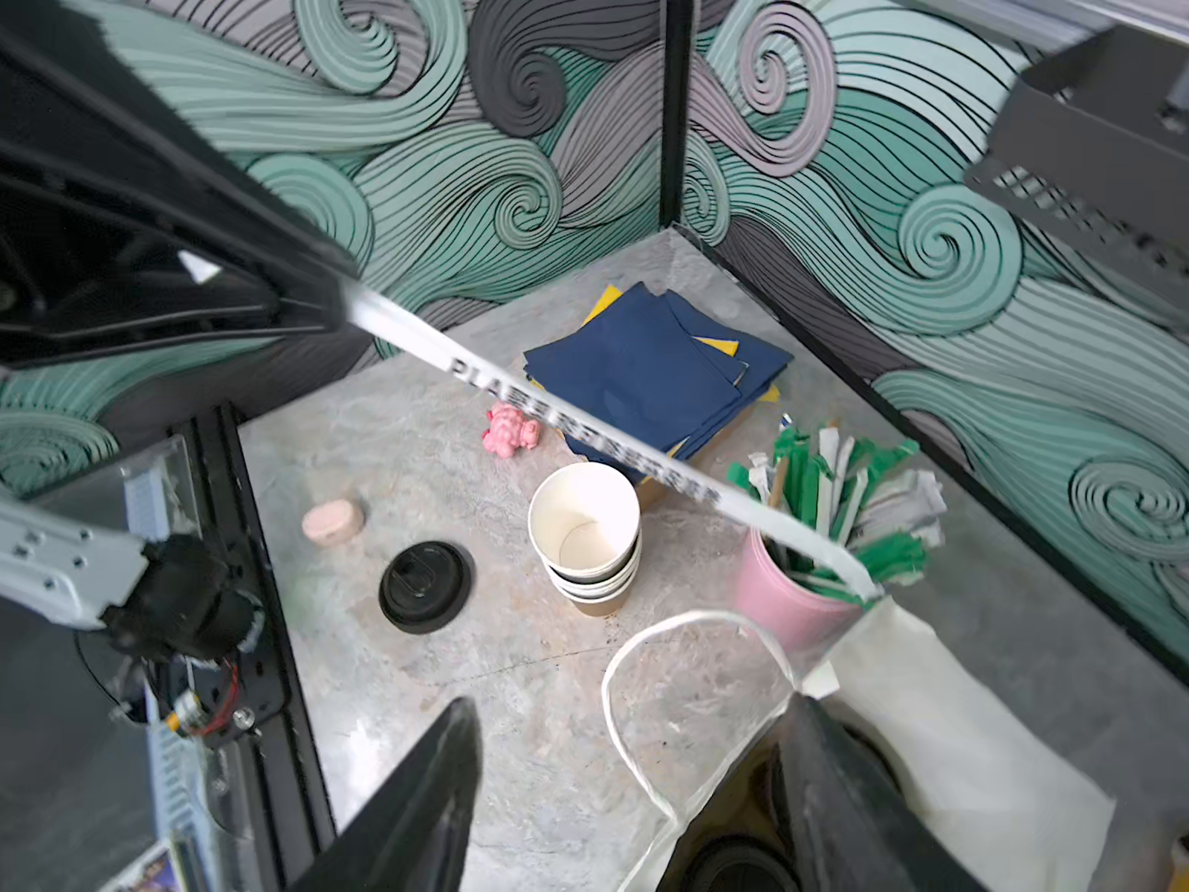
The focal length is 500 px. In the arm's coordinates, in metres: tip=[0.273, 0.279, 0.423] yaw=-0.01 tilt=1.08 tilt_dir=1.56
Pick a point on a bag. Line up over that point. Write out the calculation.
Bag: pixel (975, 757)
Going straight down, the gripper lands at: (616, 796)
Offset right in the image ≈ 0.193 m
Offset up in the image ≈ 0.010 m
Image right, in the arm's axes = (cos(yaw), sin(yaw)) = (cos(-0.01), sin(-0.01)) = (1.000, -0.010)
Image up, in the arm's axes = (-sin(yaw), cos(yaw)) = (0.010, 1.000)
Move = offset right · image right + offset up · image up = 0.193 · (1.000, -0.010) + 0.010 · (0.010, 1.000) = (0.193, 0.008) m
Target = tip + move = (0.273, 0.279) + (0.193, 0.008) = (0.466, 0.287) m
Distance to move = √(0.193² + 0.008²) = 0.193 m
Lined up before the move (within 0.02 m)? 0.193 ≥ 0.02, so no
